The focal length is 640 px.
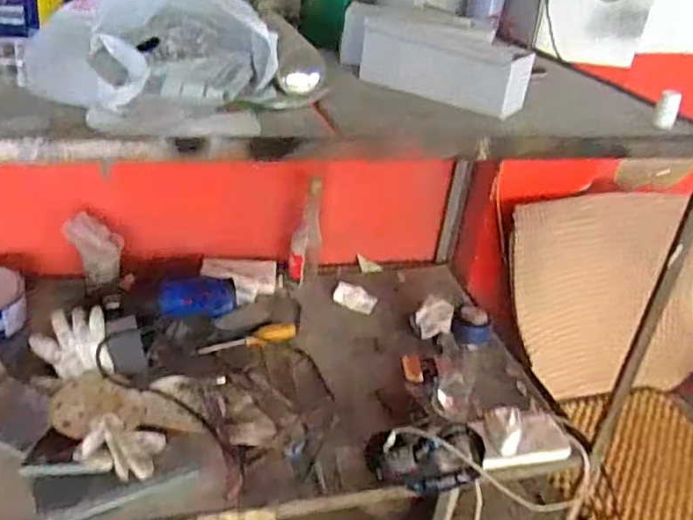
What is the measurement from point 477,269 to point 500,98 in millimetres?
730

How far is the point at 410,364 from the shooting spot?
121.8cm

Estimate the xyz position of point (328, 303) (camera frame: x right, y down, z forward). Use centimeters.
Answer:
(-4.0, 9.2, 137.3)

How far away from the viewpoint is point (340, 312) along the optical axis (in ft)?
4.49

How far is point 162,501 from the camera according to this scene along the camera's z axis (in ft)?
3.08

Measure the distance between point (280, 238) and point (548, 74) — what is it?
65.8 cm

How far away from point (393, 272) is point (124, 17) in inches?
35.86

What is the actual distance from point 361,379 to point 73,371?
1.632 ft

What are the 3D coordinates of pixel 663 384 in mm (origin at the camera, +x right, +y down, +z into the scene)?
(788, 306, 1659)

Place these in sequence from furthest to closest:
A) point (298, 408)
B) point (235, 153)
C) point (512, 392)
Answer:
1. point (512, 392)
2. point (298, 408)
3. point (235, 153)

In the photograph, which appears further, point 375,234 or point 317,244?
point 375,234

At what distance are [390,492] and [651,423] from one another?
0.74m

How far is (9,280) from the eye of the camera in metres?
1.14

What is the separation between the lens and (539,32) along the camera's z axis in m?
1.18

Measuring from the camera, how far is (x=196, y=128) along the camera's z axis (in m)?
0.62

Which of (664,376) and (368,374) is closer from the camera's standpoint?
(368,374)

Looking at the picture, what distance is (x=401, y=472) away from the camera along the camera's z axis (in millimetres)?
1024

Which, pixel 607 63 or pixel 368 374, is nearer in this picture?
pixel 368 374

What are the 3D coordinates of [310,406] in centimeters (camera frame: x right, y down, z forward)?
(-6.3, 25.0, 111.1)

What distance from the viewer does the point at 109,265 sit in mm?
1230

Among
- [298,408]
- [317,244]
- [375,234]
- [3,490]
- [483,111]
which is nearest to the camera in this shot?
[483,111]

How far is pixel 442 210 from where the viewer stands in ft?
4.90

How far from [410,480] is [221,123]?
65.0cm
